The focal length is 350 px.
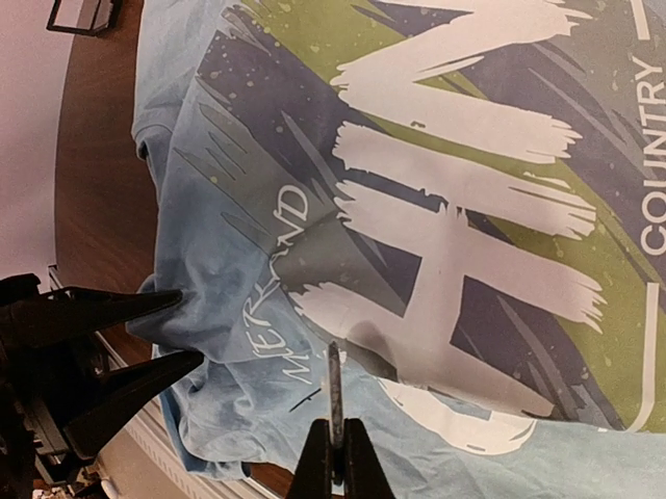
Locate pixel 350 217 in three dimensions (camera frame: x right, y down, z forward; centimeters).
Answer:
(0.5, -1.3, 15.3)

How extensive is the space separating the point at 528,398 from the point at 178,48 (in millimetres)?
287

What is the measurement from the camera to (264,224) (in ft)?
0.52

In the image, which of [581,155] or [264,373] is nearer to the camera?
[581,155]

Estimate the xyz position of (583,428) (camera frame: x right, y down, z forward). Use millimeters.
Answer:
(103, 77, 110)

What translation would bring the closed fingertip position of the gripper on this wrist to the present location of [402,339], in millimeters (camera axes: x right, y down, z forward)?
(21, -21, 31)

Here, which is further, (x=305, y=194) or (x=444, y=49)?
(x=305, y=194)

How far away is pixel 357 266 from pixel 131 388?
11.5 centimetres

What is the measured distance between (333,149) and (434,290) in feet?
0.26

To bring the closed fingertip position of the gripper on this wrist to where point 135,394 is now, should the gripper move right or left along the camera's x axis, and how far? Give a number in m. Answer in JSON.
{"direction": "left", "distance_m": 0.093}

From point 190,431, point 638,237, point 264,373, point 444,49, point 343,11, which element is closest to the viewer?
point 638,237

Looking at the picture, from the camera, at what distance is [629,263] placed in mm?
98

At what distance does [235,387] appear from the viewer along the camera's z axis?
17.9cm

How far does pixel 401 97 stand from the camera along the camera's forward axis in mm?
140

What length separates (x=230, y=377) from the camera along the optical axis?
178mm

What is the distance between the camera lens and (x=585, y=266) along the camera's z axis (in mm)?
108

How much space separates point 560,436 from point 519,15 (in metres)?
0.18

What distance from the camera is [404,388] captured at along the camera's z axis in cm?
15.4

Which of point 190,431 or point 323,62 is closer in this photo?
point 323,62

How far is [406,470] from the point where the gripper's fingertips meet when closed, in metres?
0.09

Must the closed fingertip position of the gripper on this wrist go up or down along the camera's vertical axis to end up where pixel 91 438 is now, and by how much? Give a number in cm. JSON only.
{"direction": "down", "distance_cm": 2.9}

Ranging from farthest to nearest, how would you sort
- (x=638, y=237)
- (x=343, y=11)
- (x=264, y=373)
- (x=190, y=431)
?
(x=190, y=431) → (x=264, y=373) → (x=343, y=11) → (x=638, y=237)

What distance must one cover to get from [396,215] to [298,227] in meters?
0.05

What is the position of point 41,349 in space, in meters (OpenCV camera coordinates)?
(-0.129, 0.045, 0.111)

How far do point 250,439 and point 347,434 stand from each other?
0.479 ft

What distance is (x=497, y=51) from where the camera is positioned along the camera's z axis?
0.12 meters

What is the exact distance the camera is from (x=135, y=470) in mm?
402
